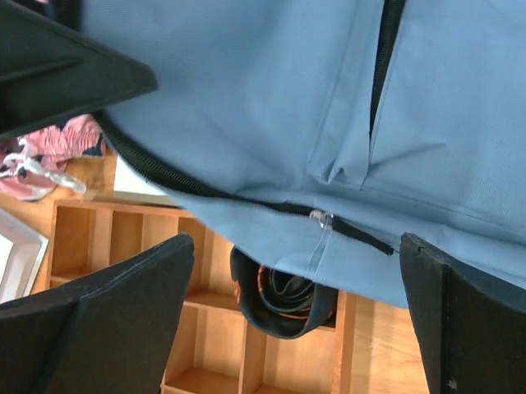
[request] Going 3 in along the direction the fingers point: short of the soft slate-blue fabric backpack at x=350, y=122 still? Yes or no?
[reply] Yes.
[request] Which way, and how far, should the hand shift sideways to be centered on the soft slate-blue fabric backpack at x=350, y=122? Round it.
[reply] 3 cm right.
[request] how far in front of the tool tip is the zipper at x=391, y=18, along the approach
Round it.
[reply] 17 cm.
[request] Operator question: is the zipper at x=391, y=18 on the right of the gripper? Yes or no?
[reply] Yes.
